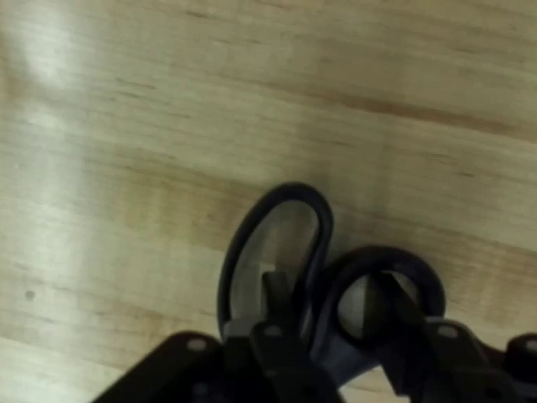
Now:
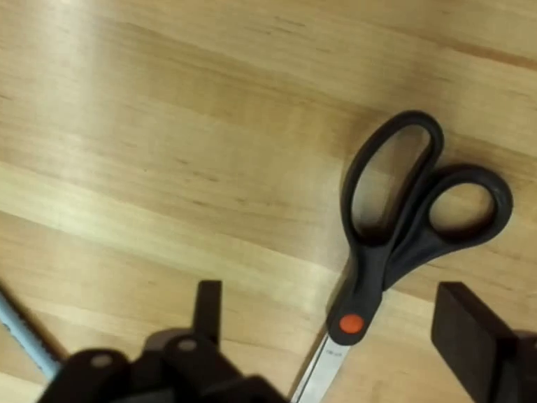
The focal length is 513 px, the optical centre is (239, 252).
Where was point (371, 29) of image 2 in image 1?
[235, 82]
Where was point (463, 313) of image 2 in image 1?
on the gripper
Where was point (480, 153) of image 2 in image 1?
[400, 234]
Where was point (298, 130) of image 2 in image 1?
[159, 214]
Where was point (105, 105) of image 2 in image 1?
out of view
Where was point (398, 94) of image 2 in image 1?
[281, 163]
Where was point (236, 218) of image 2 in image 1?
[93, 334]
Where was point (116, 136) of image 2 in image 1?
out of view
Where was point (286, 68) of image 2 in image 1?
[135, 136]
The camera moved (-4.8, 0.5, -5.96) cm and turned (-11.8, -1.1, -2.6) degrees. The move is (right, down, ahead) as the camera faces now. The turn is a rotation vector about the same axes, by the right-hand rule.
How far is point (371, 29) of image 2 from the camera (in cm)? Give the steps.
In image 1: (235, 82)
Lens distortion: small
Without the rotation = (235, 82) rotated by (11.8, 1.1, 2.6) degrees = (256, -46)
Disparity in x = 256 − 371 = -115 px
Pixels from centre = 256 − 239 = 17 px
Depth = (focal length × move right − pixels from centre × move ahead) ÷ disparity = (513 × (-4.8) − 17 × (-5.96)) ÷ (-115) = (-2462.4 − (-101.32)) ÷ (-115) = -2361.08 ÷ (-115) = 20.5 cm
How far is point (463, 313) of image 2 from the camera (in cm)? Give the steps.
In image 1: it moves with the camera, so can't triangulate
Depth by eye ≈ 14.5 cm
